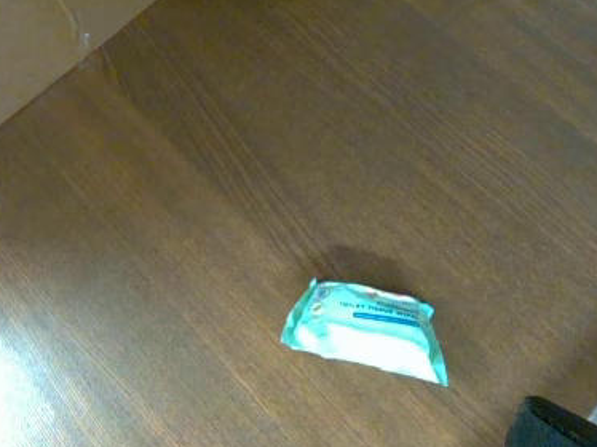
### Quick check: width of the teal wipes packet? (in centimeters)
~5.9 cm.

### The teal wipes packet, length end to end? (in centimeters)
~11.2 cm.

